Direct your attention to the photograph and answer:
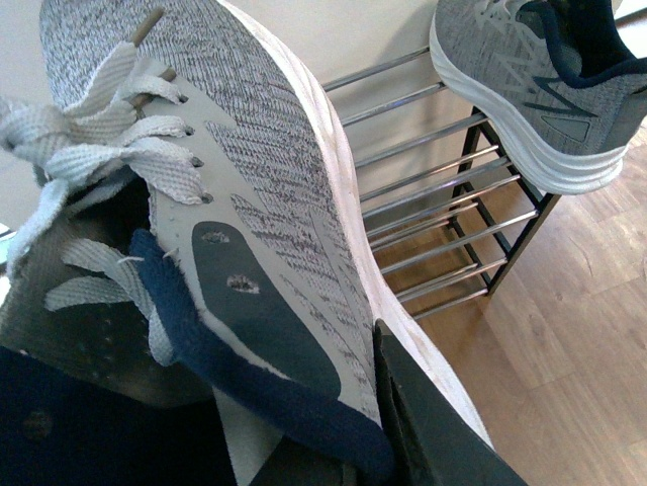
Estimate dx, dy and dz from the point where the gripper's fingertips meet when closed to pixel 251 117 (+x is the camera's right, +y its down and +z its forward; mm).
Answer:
(-28, -56, 6)

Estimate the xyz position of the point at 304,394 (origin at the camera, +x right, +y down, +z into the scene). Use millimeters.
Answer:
(-3, 22, 61)

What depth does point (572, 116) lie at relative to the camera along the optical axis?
0.865 ft

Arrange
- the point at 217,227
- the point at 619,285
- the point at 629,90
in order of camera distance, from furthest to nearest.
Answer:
the point at 619,285
the point at 629,90
the point at 217,227

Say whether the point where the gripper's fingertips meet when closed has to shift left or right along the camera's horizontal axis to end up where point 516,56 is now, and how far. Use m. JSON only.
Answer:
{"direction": "right", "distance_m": 0.127}

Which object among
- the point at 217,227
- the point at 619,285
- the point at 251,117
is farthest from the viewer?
the point at 619,285

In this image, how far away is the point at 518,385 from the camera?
2.273 ft

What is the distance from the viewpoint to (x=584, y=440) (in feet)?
2.116

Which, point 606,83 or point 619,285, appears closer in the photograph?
point 606,83

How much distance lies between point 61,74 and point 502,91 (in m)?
0.283

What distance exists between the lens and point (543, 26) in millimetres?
262

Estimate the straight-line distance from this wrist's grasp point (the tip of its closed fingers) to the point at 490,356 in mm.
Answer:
705

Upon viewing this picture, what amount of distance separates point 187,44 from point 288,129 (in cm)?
4.1

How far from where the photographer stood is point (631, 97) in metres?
0.236

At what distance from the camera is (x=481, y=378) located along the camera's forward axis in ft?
2.321

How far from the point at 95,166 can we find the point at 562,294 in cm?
83.4

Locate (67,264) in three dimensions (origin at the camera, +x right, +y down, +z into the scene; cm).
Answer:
(-5.4, 0.3, 8.5)

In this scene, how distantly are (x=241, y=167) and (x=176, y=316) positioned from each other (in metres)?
0.044

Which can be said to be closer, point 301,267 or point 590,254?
point 301,267

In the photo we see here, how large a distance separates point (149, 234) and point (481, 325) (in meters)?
0.765

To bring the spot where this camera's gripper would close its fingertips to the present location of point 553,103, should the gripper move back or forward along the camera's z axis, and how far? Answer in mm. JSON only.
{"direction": "forward", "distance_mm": 167}

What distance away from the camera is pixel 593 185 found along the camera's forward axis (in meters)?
0.293

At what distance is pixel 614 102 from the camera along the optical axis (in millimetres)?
242

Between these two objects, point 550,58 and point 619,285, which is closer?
point 550,58

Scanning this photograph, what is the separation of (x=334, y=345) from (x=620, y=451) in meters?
0.788

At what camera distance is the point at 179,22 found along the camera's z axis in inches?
4.91

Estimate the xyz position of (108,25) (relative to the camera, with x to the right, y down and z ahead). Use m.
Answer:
(-0.071, -0.073, 0.131)
